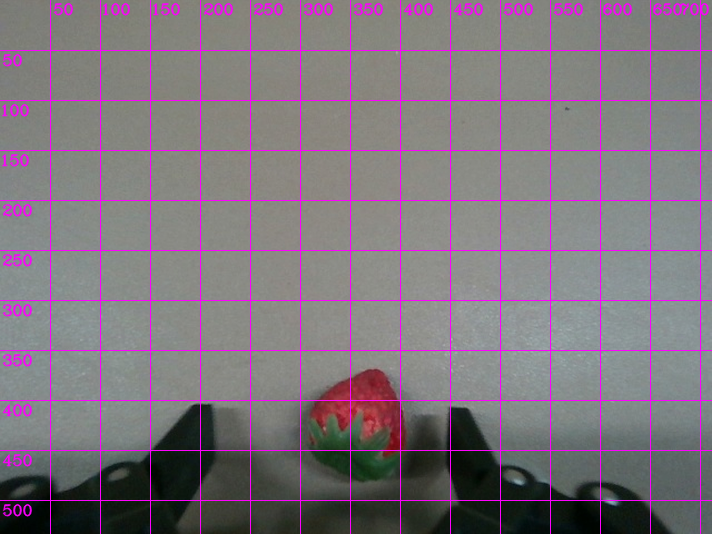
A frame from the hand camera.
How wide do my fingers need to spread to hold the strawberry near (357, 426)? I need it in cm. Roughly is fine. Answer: 3cm
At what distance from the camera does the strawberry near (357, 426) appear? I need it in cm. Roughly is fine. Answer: 13cm
